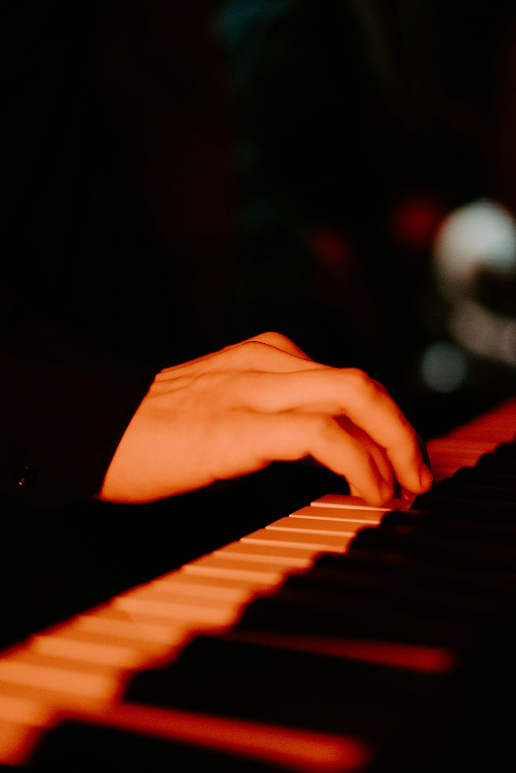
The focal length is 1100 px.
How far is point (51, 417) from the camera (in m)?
0.570
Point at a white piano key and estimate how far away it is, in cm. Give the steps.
Pixel: (179, 610)
Opposite edges: (113, 602), (235, 616)
Size in the image = sqrt((235 - 113)^2 + (616 - 602)^2) = 123 px
Physical size: about 4.5 cm
Distance from the camera = focal length * physical size / size in the image = 1100 * 4.5 / 123 = 40.2 cm
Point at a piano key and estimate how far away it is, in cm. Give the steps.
Pixel: (291, 688)
Opposite edges: (136, 674), (431, 702)
Size in the image = sqrt((431 - 136)^2 + (702 - 674)^2) = 296 px
Physical size: about 9.6 cm
Distance from the camera = focal length * physical size / size in the image = 1100 * 9.6 / 296 = 35.7 cm
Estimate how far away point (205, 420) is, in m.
0.517
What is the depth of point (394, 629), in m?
0.388
